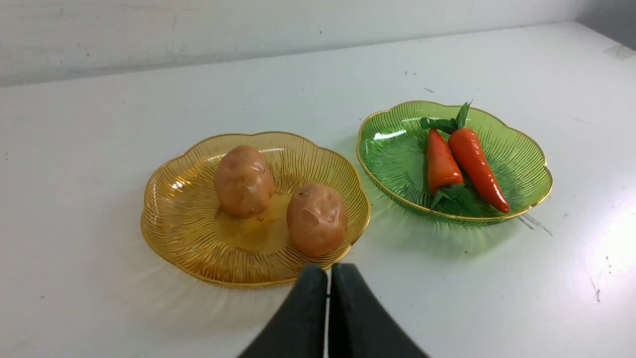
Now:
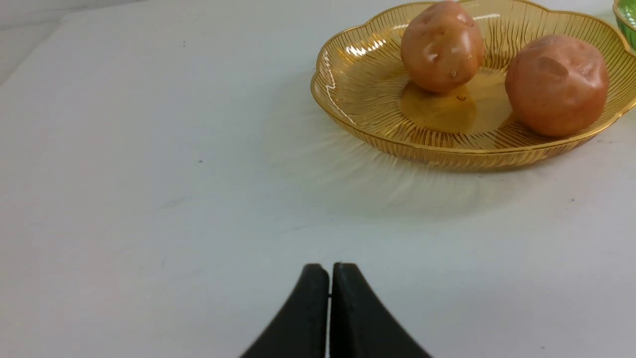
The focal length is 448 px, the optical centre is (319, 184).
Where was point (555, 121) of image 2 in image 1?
[315, 251]
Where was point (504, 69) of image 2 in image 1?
[290, 190]
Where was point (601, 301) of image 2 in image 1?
out of view
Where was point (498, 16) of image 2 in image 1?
[285, 149]
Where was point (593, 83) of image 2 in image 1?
[335, 225]
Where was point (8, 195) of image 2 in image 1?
out of view
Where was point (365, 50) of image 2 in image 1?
[185, 178]
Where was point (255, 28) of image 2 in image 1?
[80, 136]
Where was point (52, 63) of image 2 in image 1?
out of view
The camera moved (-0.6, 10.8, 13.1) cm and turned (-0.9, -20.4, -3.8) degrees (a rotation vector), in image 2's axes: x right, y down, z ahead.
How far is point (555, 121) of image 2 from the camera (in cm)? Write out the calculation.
Same point in image 1: (315, 251)
Lens distortion: small
Without the rotation = (315, 251) rotated by (0.9, 20.4, 3.8) degrees = (476, 253)
Shift in y = 253 - 121 = 132 px
Pixels from centre = 253 - 184 = 69 px
Depth = (focal length * move down - pixels from centre * move ahead) / shift = (448 * 10.8 - 69 * 13.1) / 132 = (4838.4 - 903.9) / 132 = 3934.5 / 132 = 29.8 cm
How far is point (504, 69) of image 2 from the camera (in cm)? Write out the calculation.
Same point in image 1: (290, 190)
Lens distortion: small
Without the rotation = (290, 190) rotated by (0.9, 20.4, 3.8) degrees = (453, 186)
Shift in y = 186 - 69 = 117 px
Pixels from centre = 186 - 184 = 2 px
Depth = (focal length * move down - pixels from centre * move ahead) / shift = (448 * 10.8 - 2 * 13.1) / 117 = (4838.4 - 26.2) / 117 = 4812.2 / 117 = 41.1 cm
